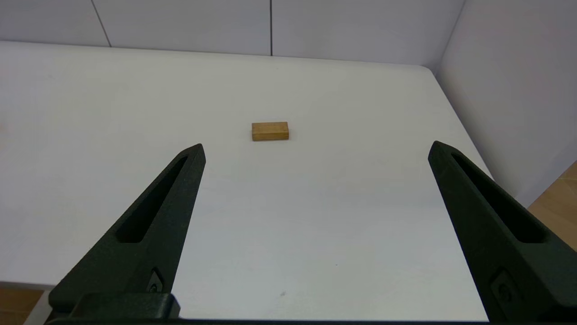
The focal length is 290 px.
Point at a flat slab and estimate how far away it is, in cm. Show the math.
Pixel: (269, 131)
Edges: (251, 132), (289, 130)
Size in the image = √((289 − 251)² + (132 − 130)²) = 38 px
Real size ≈ 5.8 cm
Distance from the camera = focal length × real size / size in the image = 290 × 5.8 / 38 = 44.3 cm
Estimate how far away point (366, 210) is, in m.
0.361
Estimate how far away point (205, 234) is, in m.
0.334
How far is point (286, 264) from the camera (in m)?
0.308
